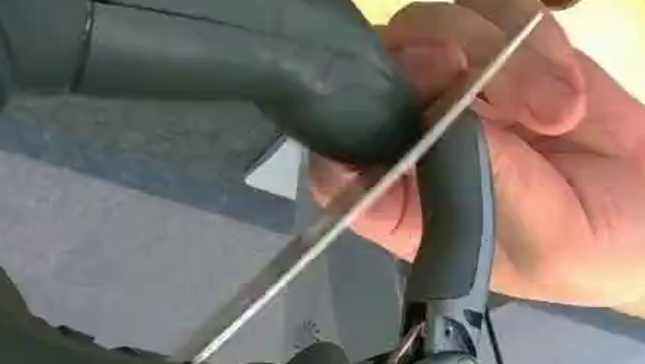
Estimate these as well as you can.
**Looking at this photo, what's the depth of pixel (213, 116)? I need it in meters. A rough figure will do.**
Approximately 1.53 m.

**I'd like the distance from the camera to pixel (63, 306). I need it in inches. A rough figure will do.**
Approximately 84 in.

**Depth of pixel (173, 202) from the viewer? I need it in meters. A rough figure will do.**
1.77 m or so.

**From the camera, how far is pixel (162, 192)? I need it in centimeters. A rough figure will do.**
173 cm from the camera.

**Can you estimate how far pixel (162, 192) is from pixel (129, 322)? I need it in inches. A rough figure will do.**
About 30 in.

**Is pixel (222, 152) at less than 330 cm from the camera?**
yes

